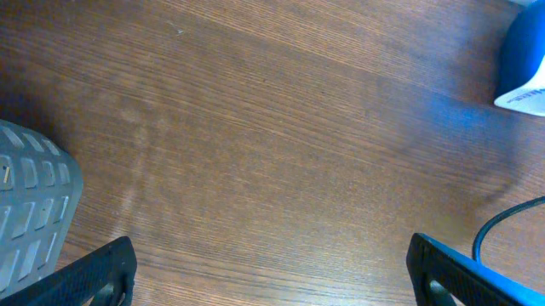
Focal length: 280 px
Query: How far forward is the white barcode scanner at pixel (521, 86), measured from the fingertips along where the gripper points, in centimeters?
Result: roughly 22.7 cm
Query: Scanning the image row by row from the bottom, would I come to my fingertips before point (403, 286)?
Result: no
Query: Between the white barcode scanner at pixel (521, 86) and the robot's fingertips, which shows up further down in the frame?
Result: the robot's fingertips
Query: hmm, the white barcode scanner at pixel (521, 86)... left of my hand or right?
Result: right
